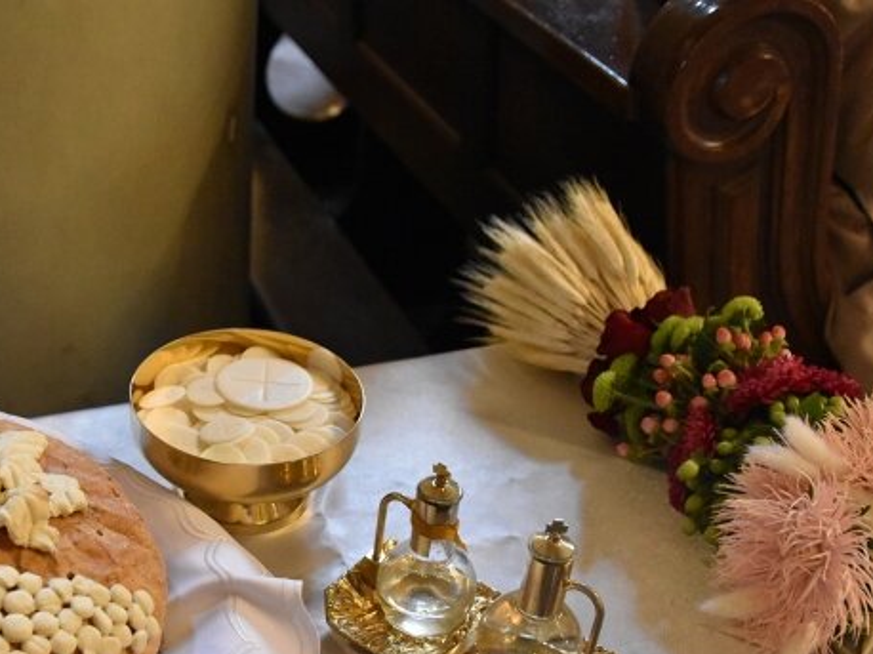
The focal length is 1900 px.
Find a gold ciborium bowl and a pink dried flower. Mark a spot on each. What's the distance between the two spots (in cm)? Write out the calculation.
Gold ciborium bowl: pixel (246, 479), depth ≈ 128.3 cm
Pink dried flower: pixel (793, 567), depth ≈ 120.8 cm
Gap across the image ≈ 35.3 cm
Depth gap = 128.3 - 120.8 = 7.5 cm
Total distance = √(gap across the image² + depth gap²) = √(35.3² + 7.5²) = 36.1 cm
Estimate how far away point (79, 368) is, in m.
1.728
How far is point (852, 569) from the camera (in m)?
1.191
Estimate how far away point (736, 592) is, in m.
1.247
